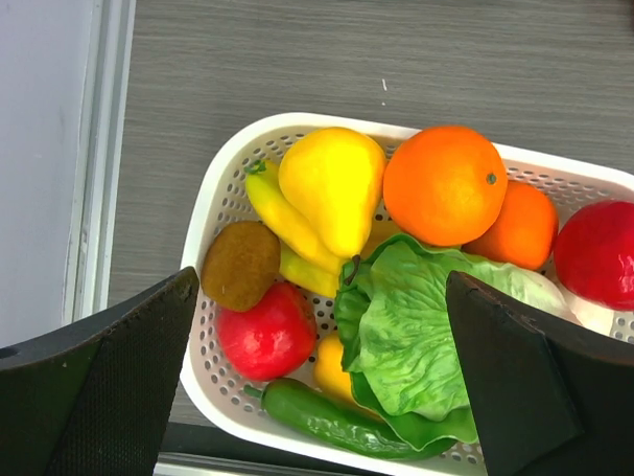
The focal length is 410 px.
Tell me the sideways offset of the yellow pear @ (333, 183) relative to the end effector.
right 0.003m
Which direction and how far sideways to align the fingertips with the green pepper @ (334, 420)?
right 0.003m
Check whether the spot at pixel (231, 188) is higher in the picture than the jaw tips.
yes
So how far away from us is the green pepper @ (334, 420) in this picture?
0.288m
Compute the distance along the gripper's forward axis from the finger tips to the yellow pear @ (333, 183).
0.101m
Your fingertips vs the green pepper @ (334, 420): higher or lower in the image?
higher
